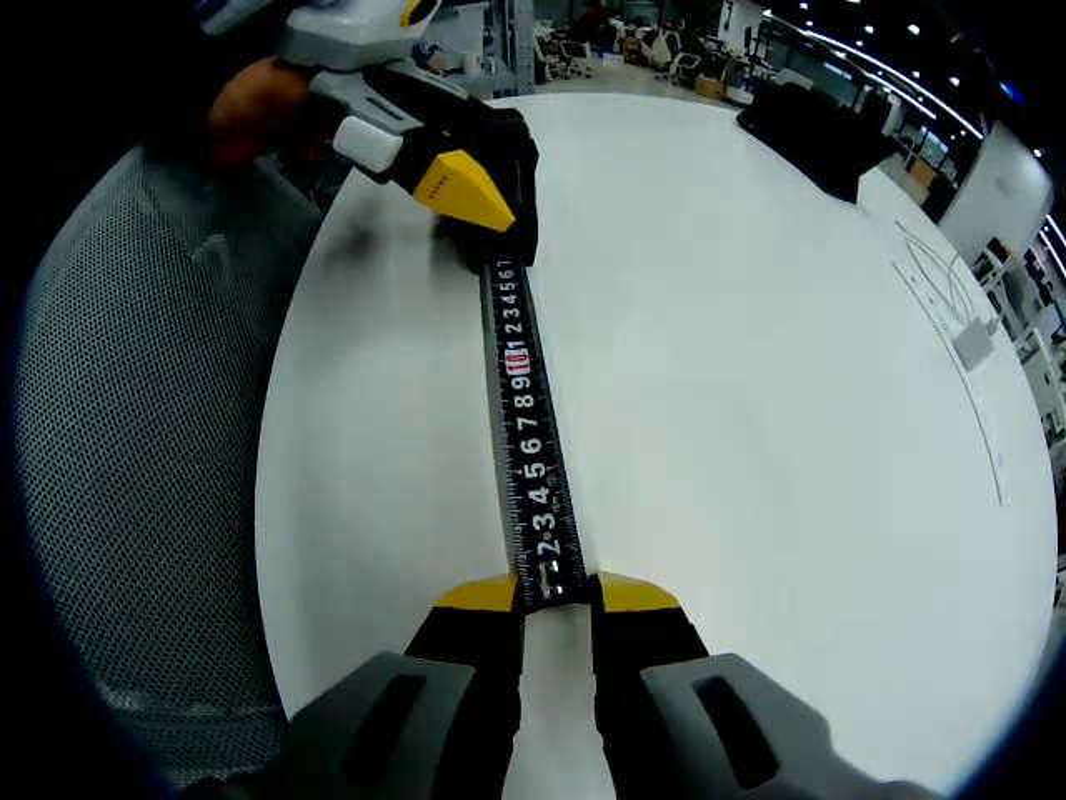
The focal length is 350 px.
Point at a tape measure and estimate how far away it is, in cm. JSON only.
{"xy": [535, 490], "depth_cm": 12.7}
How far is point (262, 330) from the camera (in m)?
0.18
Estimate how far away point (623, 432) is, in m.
0.15
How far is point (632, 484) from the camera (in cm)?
14.1
